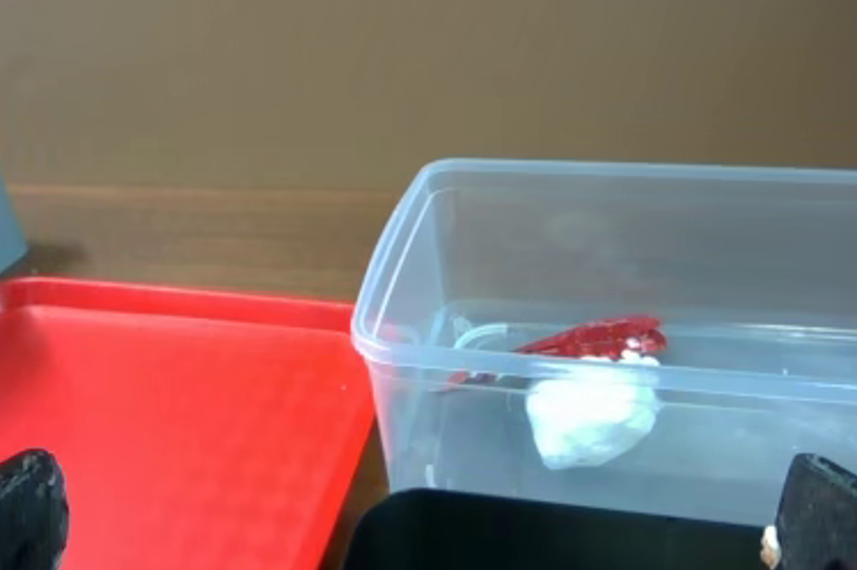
Question: how far left or right do the fingers have to go to be in line with the shallow black tray seen at (466, 552)
Give it in metres. Format: JSON Count left as positive.
Answer: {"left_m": -0.017}

Question: Which direction, up or down in its own view, must the hand go to point right at the shallow black tray seen at (466, 552)? Format: JSON
Answer: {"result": "down"}

